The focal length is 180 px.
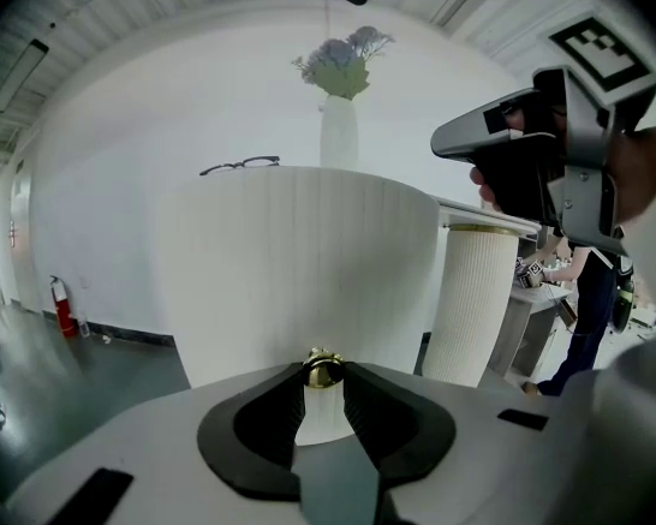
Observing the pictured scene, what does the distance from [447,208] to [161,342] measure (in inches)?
56.68

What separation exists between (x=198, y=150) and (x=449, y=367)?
1500 millimetres

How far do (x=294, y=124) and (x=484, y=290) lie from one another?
3.432 feet

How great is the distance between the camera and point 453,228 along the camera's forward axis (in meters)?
0.599

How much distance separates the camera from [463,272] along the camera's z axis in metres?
0.561

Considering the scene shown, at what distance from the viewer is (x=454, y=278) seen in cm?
59.6

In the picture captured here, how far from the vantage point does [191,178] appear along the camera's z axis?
0.715m

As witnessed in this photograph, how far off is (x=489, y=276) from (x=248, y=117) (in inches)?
47.48

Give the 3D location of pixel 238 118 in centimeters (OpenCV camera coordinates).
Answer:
(-42.9, -70.8, 70.5)

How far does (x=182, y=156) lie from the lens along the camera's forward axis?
690 mm

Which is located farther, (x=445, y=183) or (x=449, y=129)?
(x=445, y=183)

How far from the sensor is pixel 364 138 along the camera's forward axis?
2.645 feet

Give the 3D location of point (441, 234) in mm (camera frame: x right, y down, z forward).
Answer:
(646, -163, 940)

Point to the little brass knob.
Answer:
(324, 369)

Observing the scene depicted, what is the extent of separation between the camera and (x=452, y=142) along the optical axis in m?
0.123

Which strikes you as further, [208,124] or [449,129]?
[208,124]

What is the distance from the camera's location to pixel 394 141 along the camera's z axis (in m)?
0.827

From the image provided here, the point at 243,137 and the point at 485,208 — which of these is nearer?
the point at 243,137
